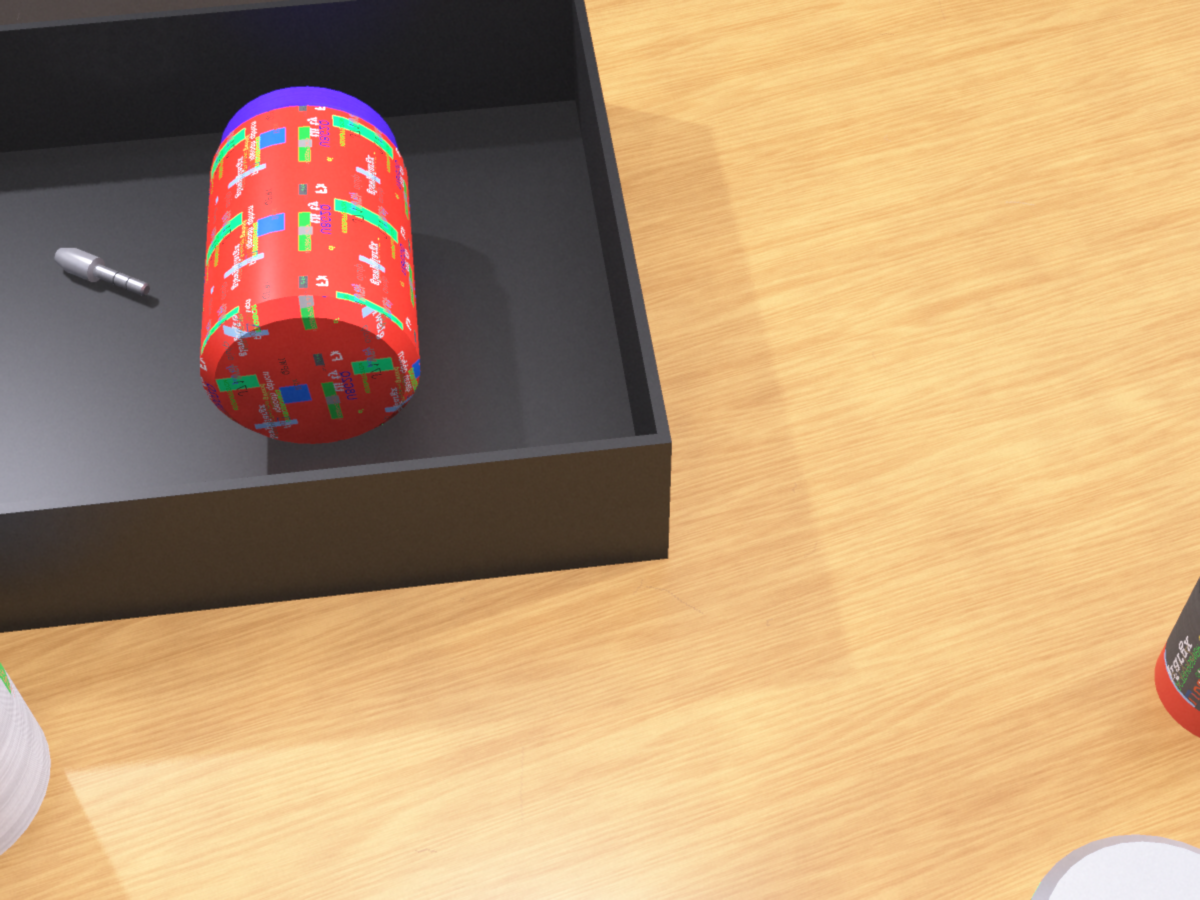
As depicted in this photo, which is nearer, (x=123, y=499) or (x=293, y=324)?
(x=123, y=499)

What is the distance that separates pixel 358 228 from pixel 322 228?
0.016 metres

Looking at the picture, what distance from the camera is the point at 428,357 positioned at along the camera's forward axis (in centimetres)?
69.0

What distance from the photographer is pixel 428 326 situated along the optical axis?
70.2 centimetres

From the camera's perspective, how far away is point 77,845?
1.796 feet

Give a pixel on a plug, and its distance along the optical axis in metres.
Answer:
[96,270], 0.717 metres

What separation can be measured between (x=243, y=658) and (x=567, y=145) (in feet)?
1.067

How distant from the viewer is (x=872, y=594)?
0.609 meters

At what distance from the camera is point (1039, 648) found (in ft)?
1.943

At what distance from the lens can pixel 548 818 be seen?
0.551 metres

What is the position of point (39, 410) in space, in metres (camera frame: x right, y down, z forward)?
(-0.248, -0.017, 0.674)

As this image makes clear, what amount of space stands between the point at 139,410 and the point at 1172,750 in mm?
448

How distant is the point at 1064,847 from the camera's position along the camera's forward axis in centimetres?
54.1

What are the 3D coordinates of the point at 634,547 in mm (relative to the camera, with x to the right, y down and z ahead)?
(14, 39, 613)

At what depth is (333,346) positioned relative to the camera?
607 mm

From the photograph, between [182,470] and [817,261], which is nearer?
[182,470]

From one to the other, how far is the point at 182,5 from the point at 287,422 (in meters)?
0.507
